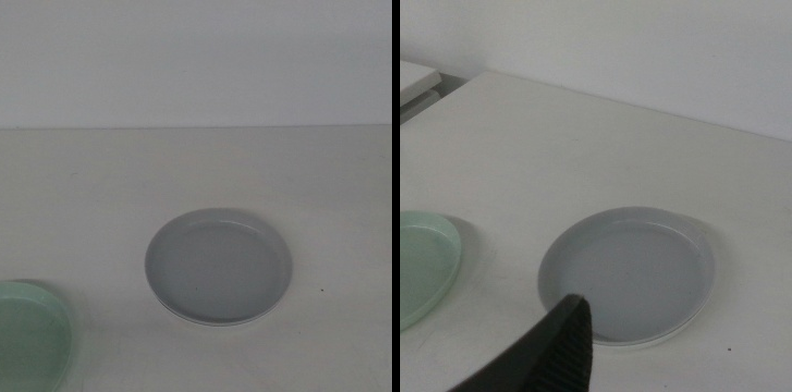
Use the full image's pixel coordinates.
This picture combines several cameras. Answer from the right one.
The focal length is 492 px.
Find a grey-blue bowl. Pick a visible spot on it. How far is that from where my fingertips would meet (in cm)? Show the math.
Where the fingertips would meet: at (697, 326), depth ≈ 11.9 cm
Grey-blue bowl: at (628, 274), depth ≈ 52.8 cm
Ahead = object depth − fingertip depth = 52.8 − 11.9 = 40.9 cm
Right of the fingertips ≈ -5.2 cm
Down from the fingertips ≈ 5.3 cm
Distance = √(ahead² + right² + down²) = √(40.9² + (-5.2)² + 5.3²) = 41.6 cm
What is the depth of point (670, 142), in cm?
69.7
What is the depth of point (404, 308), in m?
0.526
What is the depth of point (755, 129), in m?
0.718
